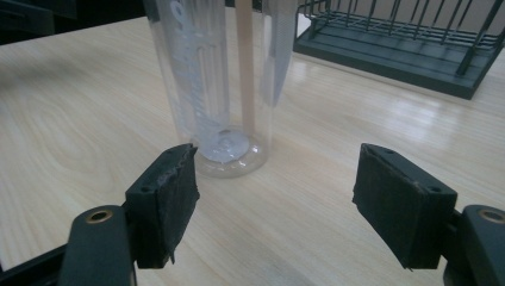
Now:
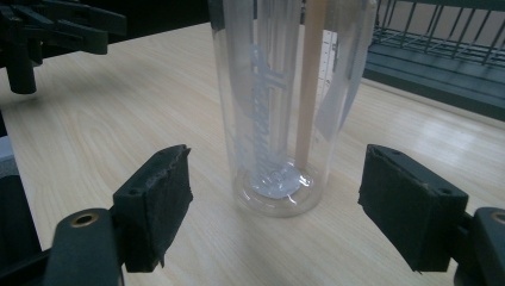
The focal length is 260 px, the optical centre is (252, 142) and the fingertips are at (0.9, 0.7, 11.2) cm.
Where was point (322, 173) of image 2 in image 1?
[266, 137]
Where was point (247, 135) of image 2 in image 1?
[187, 105]
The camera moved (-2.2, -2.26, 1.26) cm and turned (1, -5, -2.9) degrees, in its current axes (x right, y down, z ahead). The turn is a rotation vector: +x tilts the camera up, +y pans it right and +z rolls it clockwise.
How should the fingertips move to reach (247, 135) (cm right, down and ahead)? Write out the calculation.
Same point in image 1: (187, 105)
Lens distortion: small
With the camera's turn undone = (187, 105) rotated by (-1, 5, 2.9) degrees = (213, 108)
Shift in x = 213 - 247 = -34 px
Pixels from centre = 213 - 252 = -39 px
Depth = (focal length × move right - pixels from centre × move ahead) / shift = (260 × (-2.2) - (-39) × 1.26) / (-34) = (-572 - (-49.14)) / (-34) = -522.86 / (-34) = 15.4 cm
Right of the camera = (x - centre x) × depth / focal length = (247 - 252) × 15.4 / 260 = -0.3 cm
Down from the camera = (y - centre y) × depth / focal length = (135 - 142) × 15.4 / 260 = -0.4 cm
Offset = (right, down, depth) - fingertips = (-0.3, -0.4, 15.4) - (0.9, 0.7, 11.2) = (-1.2, -1.1, 4.2) cm
Is that point where the fingertips would close? no
